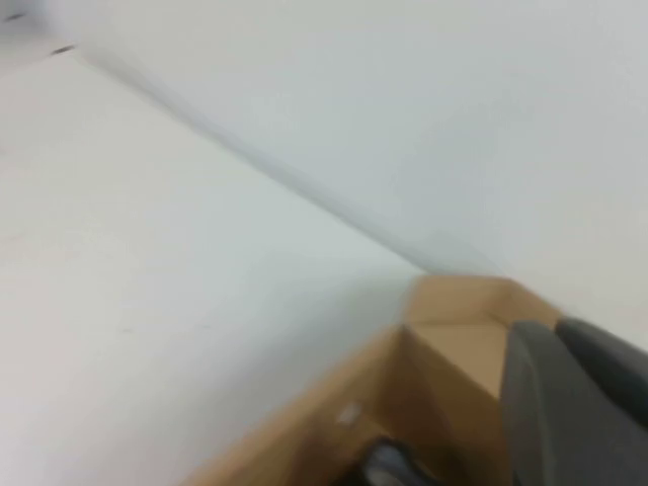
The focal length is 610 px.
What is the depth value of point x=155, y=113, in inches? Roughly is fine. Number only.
35
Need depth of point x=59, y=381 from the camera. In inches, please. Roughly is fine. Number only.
22
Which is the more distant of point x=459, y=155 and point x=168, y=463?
point x=459, y=155
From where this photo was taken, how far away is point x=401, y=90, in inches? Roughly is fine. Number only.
23
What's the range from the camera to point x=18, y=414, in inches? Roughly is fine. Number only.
20
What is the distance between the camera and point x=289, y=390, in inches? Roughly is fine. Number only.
22
